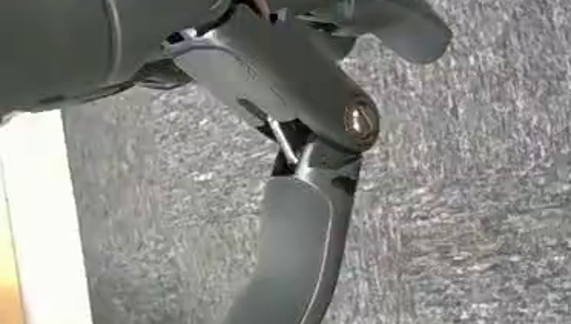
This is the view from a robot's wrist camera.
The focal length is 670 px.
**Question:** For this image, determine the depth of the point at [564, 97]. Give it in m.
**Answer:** 0.652 metres

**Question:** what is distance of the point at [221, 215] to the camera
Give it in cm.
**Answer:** 105.1 centimetres

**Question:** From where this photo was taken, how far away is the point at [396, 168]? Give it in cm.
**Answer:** 80.7 centimetres

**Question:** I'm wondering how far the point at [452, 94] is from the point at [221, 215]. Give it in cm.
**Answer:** 44.4 centimetres

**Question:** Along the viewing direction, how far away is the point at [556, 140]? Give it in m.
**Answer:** 0.655 metres

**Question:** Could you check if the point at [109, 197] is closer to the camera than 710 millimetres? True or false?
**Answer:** false

